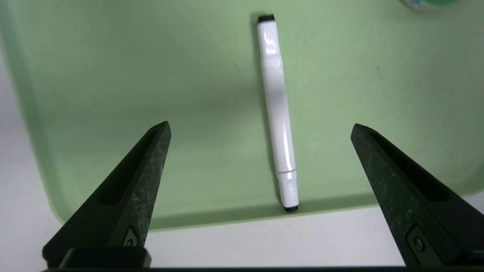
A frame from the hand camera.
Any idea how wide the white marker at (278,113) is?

1.6 centimetres

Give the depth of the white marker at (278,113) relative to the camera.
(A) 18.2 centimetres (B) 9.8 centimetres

A

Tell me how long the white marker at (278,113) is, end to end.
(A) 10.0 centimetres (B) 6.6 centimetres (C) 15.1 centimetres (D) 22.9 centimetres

C

